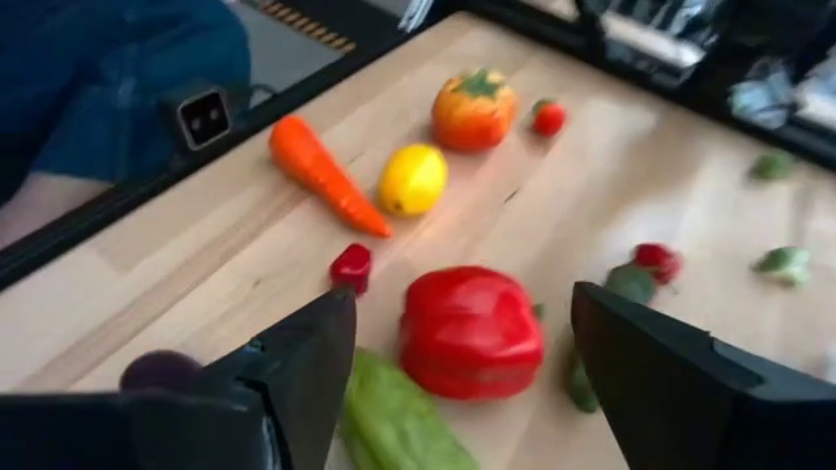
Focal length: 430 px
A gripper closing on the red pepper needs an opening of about 3.3 in.
